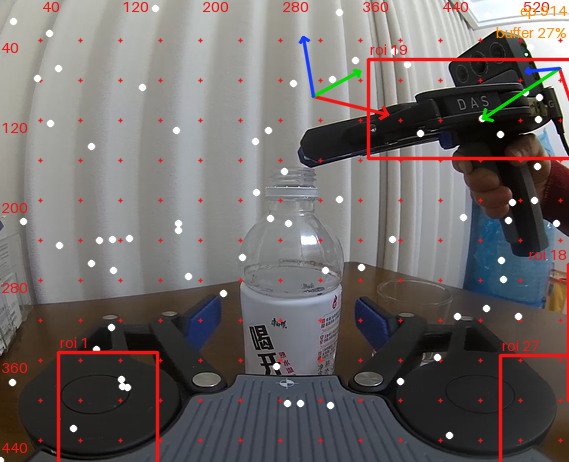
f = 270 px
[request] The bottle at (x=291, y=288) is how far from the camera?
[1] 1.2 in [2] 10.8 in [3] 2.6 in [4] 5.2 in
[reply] [4]
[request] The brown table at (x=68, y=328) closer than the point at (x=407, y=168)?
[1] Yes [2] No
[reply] [1]
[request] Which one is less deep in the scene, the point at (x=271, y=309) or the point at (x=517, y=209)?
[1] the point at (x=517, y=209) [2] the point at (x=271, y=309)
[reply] [2]
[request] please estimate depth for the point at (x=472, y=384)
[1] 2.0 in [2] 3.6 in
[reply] [1]
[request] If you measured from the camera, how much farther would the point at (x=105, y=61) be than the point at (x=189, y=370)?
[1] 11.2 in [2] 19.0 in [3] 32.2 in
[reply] [1]
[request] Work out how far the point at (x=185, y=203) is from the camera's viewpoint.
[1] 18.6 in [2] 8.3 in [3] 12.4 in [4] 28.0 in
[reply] [1]
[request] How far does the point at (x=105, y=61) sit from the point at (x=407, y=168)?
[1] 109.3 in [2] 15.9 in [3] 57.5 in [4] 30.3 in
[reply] [4]
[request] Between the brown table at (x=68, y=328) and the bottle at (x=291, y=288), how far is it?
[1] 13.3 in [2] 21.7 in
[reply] [1]
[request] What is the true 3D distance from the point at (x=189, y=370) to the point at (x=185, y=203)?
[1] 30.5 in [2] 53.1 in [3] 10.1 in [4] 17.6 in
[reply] [4]
